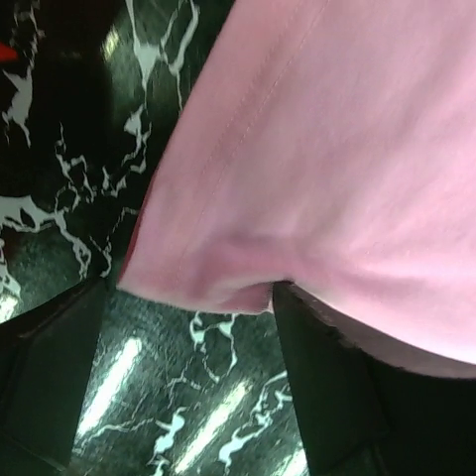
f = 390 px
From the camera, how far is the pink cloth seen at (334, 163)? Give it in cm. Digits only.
12.6
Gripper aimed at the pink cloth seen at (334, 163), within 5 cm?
no
